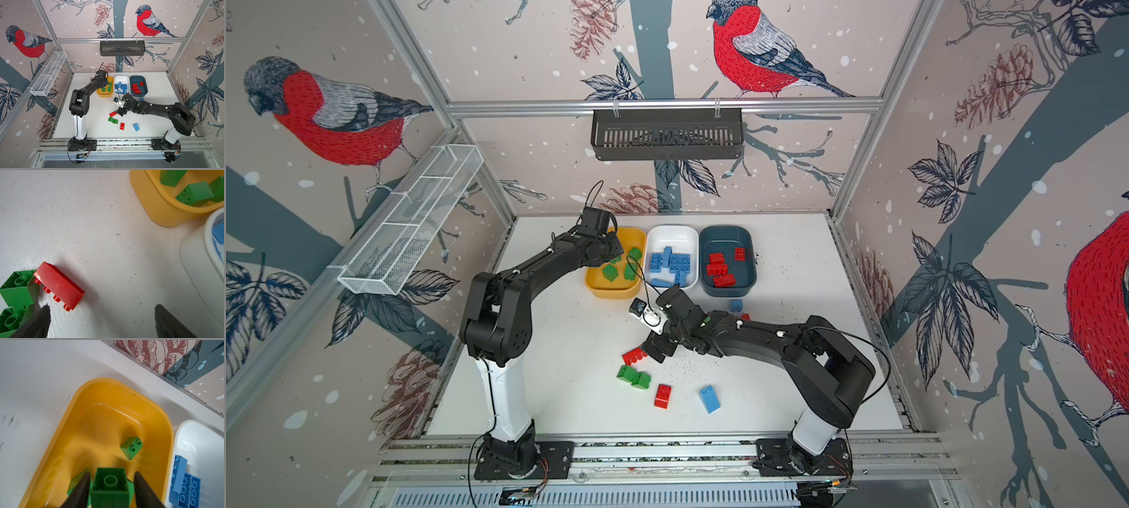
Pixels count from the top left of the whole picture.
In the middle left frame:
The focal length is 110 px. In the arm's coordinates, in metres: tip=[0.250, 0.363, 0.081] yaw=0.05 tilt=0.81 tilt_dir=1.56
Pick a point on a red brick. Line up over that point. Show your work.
Red brick: at (59, 286)
Spot straight below the gripper: (99, 301)
Offset right in the picture ≈ -0.049 m
Offset up in the picture ≈ 0.018 m
Picture right, in the arm's axes = (cos(yaw), sin(yaw)) = (cos(0.05), sin(0.05)) = (0.999, 0.050)
Picture up, in the arm's axes = (-sin(yaw), cos(yaw)) = (-0.050, 0.999)
Move = offset right × picture right + offset up × picture up = -0.049 × (0.999, 0.050) + 0.018 × (-0.050, 0.999) = (-0.050, 0.016) m
New position = tip + move = (0.250, 0.363) + (-0.050, 0.016) = (0.200, 0.379) m
Distance to move = √((-0.050)² + 0.016²) = 0.052 m
Lined up to begin with (within 0.02 m)? 0.052 ≥ 0.02, so no
